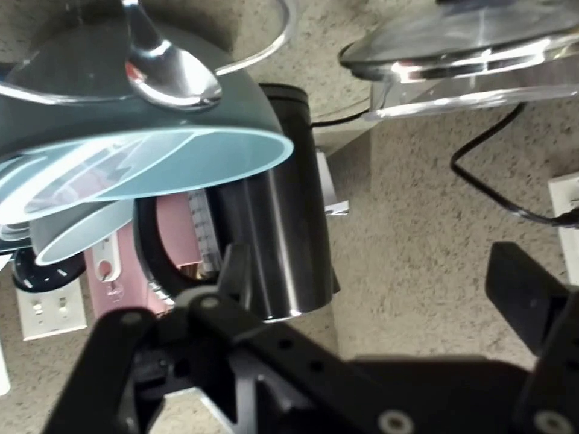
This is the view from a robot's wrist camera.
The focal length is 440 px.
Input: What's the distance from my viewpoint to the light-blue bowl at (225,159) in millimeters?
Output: 413 millimetres
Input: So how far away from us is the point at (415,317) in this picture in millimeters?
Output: 697 millimetres
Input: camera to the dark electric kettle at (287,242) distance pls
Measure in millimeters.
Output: 472 millimetres
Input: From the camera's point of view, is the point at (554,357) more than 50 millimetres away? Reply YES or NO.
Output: YES
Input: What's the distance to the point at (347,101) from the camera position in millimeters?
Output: 564 millimetres
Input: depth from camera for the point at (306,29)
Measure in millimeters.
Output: 350 millimetres
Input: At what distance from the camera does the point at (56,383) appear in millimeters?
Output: 895 millimetres
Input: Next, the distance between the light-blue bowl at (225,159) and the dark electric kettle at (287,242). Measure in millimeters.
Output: 115 millimetres
